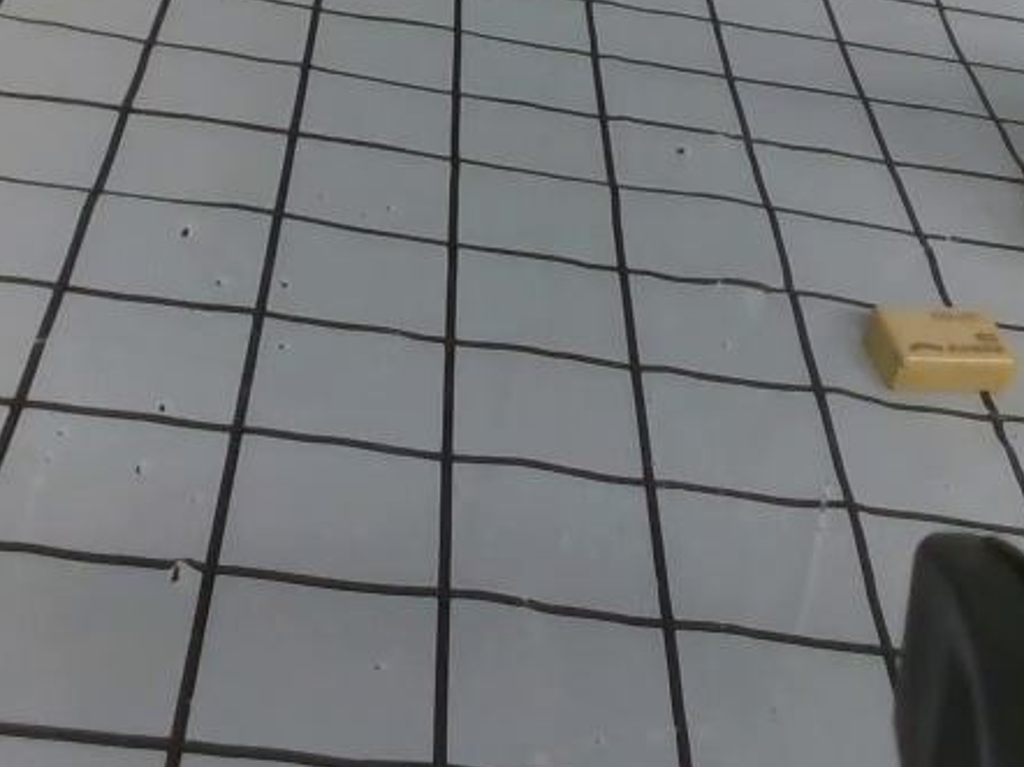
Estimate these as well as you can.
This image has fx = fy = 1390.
What's the z-distance of the eraser near (925, 348) from the camera? Report lengths in inches. Digits only.

14.8

Measure the eraser near (925, 348) for me, longest side. Report lengths in inches. Digits only.

1.5

